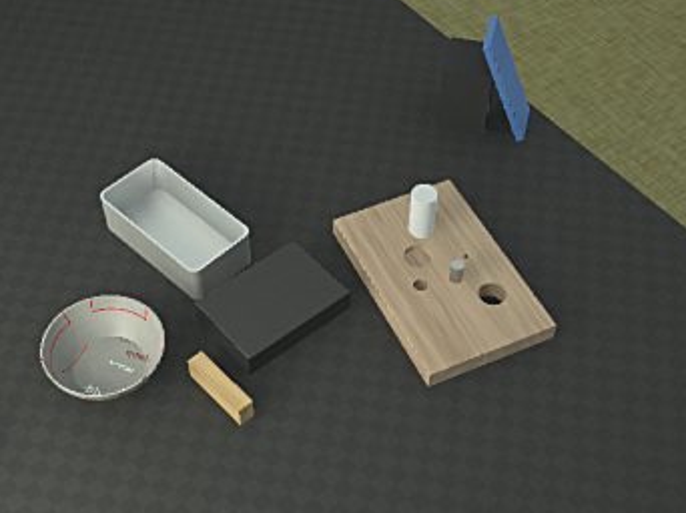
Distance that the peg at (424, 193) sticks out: 0.047 m
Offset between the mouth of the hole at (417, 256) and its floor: 0.007 m
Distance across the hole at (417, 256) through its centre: 0.026 m
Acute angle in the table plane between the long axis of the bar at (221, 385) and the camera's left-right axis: 47°
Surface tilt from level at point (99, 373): 0°
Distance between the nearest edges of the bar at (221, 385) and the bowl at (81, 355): 0.023 m
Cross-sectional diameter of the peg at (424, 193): 0.023 m
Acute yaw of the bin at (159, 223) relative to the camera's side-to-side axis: 44°
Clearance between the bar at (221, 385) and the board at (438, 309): 0.146 m
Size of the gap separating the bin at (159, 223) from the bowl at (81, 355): 0.051 m
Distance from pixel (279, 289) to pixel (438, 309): 0.140 m
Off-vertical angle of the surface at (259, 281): 90°
